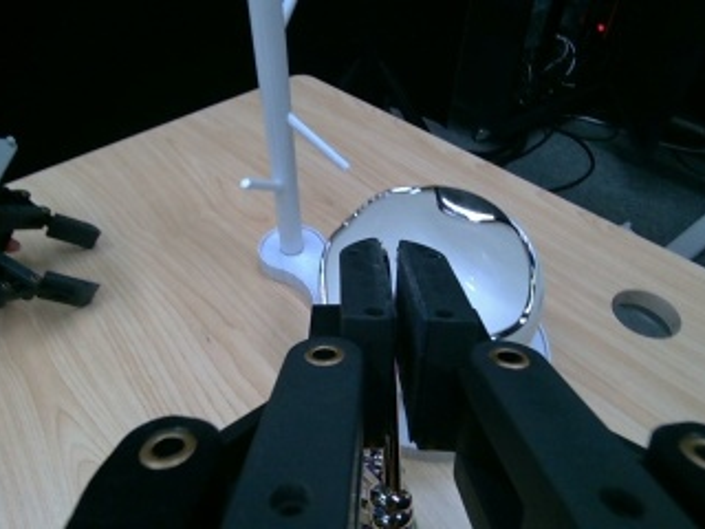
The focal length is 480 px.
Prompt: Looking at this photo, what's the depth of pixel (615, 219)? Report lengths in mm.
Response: Roughly 1469 millimetres

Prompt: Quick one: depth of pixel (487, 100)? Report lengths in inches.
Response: Roughly 65.5 inches

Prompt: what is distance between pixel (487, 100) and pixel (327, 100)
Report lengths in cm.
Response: Roughly 119.4 centimetres

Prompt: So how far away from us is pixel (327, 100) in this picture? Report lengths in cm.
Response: Roughly 64.1 centimetres

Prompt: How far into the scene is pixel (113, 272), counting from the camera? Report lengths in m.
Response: Roughly 0.421 metres

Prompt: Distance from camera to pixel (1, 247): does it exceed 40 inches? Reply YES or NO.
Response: NO

